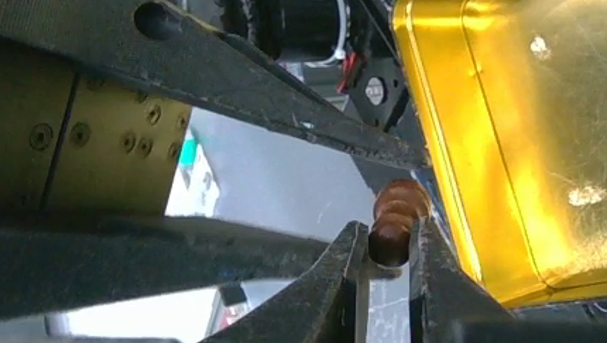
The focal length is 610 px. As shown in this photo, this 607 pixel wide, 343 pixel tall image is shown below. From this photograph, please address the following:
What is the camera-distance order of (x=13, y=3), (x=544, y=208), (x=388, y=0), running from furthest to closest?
1. (x=388, y=0)
2. (x=544, y=208)
3. (x=13, y=3)

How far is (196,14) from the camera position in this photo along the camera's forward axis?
1.280 ft

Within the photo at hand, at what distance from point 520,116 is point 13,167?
24.3 cm

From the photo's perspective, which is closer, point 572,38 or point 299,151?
point 572,38

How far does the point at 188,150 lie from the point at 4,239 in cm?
83.8

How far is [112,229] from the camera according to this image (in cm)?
14.6

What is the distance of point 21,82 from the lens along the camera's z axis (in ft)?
0.47

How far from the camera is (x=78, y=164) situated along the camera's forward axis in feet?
0.54

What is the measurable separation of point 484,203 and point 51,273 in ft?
0.76

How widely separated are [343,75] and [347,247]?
362mm

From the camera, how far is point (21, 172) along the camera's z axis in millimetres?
151

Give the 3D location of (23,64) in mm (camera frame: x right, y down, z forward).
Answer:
(-59, -23, 144)

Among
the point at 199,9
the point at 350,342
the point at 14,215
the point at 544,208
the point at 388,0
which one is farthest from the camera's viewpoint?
the point at 388,0

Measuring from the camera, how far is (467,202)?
31.0 cm

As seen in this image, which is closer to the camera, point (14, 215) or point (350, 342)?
point (350, 342)

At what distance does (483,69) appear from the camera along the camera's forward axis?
1.088 ft

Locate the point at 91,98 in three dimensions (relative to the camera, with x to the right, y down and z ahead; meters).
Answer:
(-0.051, -0.018, 0.162)

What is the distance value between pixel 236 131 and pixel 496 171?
461mm

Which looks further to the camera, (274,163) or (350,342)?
(274,163)

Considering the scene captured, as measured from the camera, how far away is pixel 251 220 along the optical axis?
74.5cm

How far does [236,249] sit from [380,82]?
11.69 inches

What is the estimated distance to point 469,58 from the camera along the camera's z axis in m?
0.33

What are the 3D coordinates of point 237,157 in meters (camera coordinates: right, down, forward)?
(-0.074, -0.017, 0.761)
